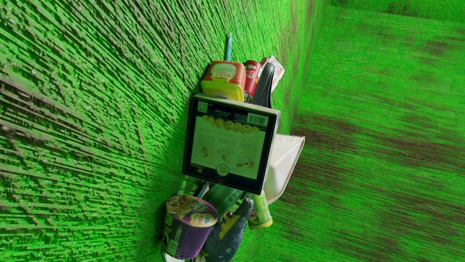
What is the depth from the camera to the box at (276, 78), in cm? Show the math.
Opposite edges: (260, 62), (279, 81)
Actual size across the line of sight ≈ 9.1 cm
Size in pixels = √((279 − 260)² + (81 − 62)²) = 27 px
Focal length ≈ 330 px
Depth = focal length × actual size / size in pixels = 330 × 9.1 / 27 = 111.2 cm
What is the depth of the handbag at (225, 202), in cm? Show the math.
Opposite edges: (244, 191), (218, 221)
Actual size across the line of sight ≈ 10.3 cm
Size in pixels = √((244 − 218)² + (221 − 191)²) = 40 px
Depth = focal length × actual size / size in pixels = 330 × 10.3 / 40 = 85.0 cm
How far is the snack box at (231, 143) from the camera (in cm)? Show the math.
Opposite edges: (186, 134), (271, 152)
Actual size across the line of sight ≈ 18.3 cm
Size in pixels = √((271 − 186)² + (152 − 134)²) = 87 px
Depth = focal length × actual size / size in pixels = 330 × 18.3 / 87 = 69.4 cm
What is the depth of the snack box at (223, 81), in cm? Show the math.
Opposite edges: (200, 81), (245, 81)
Actual size across the line of sight ≈ 9.7 cm
Size in pixels = 245 − 200 = 45 px
Depth = focal length × actual size / size in pixels = 330 × 9.7 / 45 = 71.1 cm
